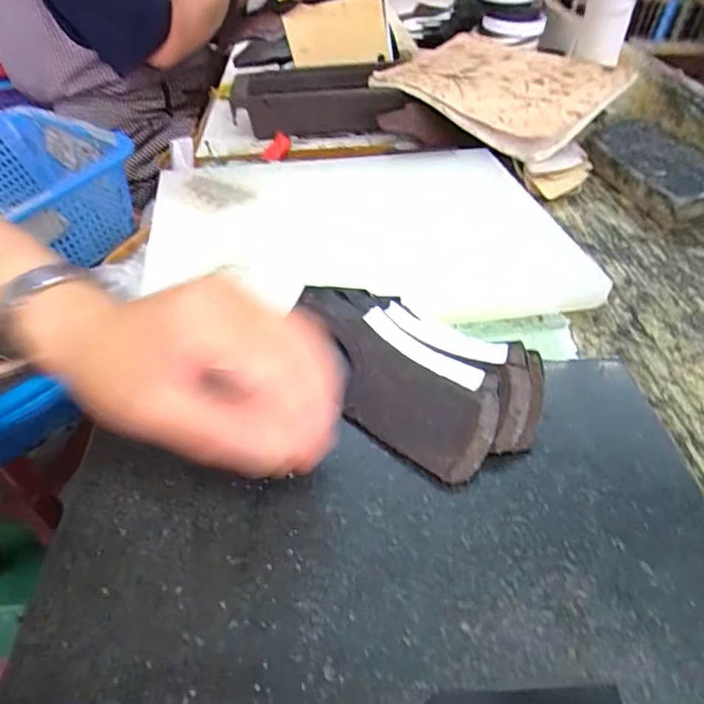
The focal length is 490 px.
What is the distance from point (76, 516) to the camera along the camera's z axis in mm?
226

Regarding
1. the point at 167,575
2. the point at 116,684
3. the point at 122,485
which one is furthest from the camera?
the point at 122,485

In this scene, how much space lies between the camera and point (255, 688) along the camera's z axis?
0.18 m

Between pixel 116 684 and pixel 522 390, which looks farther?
pixel 522 390

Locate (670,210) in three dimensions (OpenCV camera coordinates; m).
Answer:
(0.305, -0.135, 0.472)

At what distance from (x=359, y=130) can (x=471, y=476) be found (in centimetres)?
51.6

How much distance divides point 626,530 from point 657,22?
2.38m

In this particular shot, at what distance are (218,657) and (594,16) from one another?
29.43 inches

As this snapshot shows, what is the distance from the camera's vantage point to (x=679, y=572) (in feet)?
0.70

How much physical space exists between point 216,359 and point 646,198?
495 millimetres

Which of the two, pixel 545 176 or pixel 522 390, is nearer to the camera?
pixel 522 390

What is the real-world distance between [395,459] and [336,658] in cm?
9.2

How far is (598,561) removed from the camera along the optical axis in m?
0.22

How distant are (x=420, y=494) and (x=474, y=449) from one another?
0.118ft

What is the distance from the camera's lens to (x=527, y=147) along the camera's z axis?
52.9cm

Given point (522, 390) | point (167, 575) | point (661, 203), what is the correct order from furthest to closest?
point (661, 203) → point (522, 390) → point (167, 575)

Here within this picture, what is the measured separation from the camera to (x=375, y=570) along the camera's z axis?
211mm

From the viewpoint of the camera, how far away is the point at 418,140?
59.9cm

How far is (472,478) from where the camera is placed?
0.24 metres

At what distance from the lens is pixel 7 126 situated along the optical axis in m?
0.71

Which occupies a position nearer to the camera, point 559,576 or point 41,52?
point 559,576

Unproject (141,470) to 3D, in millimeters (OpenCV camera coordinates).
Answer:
(-104, 59, 244)

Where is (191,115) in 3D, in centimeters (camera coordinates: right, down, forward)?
(-31.0, -45.7, 95.3)
